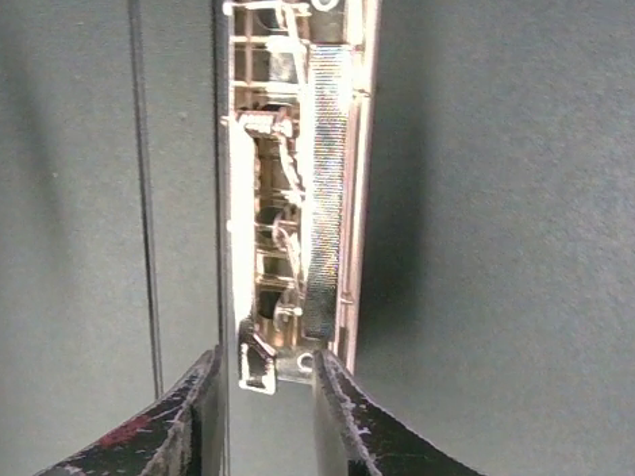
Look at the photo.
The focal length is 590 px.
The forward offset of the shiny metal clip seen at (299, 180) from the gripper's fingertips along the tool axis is 2 cm.
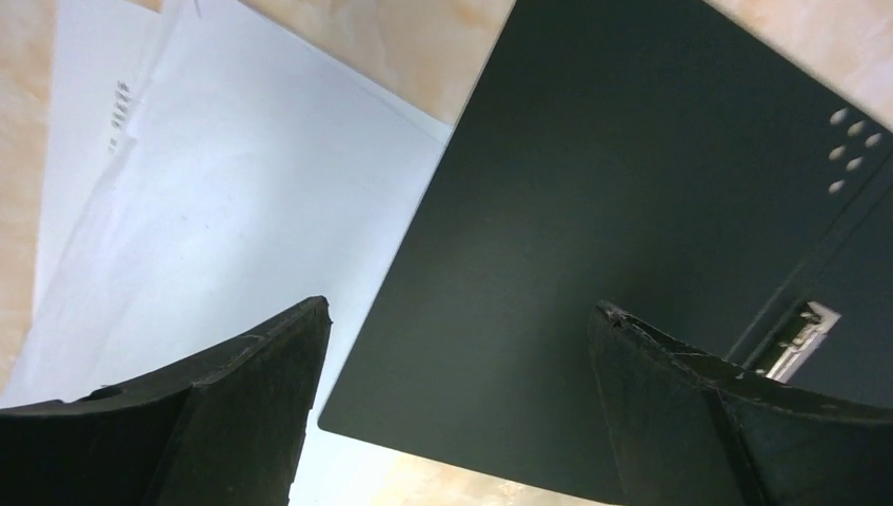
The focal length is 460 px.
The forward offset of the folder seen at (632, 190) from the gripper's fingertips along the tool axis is 11 cm.
